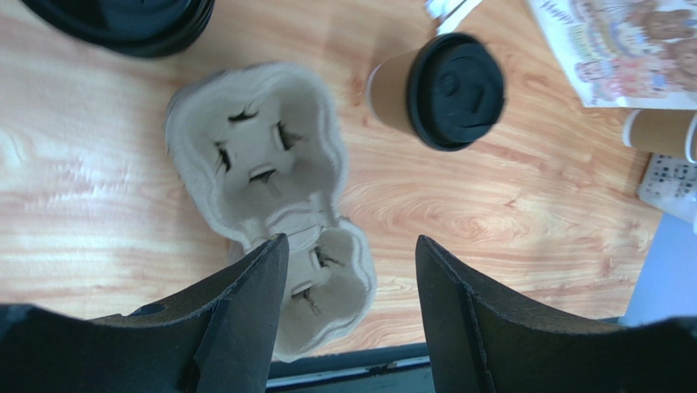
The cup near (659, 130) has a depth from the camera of 53.0 centimeters.
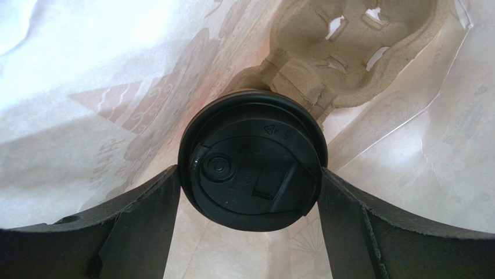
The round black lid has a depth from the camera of 12.5 centimeters.
